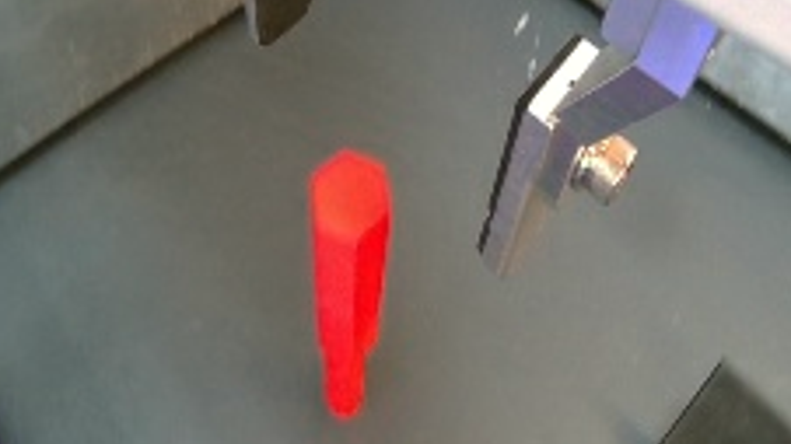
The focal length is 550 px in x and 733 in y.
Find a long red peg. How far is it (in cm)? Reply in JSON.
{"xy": [348, 194], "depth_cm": 14.3}
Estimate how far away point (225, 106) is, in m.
0.296
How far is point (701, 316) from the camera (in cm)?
24.7
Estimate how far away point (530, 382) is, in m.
0.230
